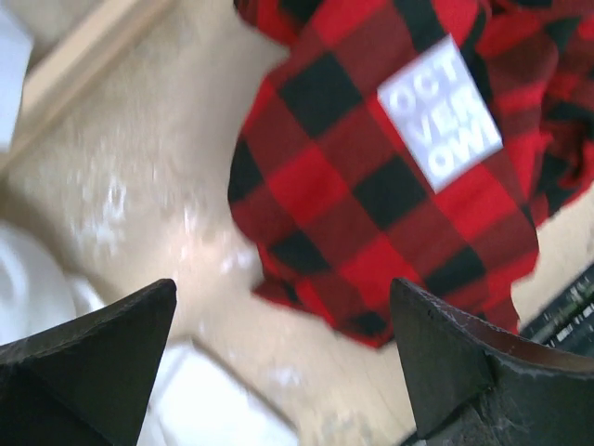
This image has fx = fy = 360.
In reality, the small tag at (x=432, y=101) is 5 cm wide.
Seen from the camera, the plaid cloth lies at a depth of 22 cm.
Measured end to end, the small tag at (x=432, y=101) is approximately 7 cm.
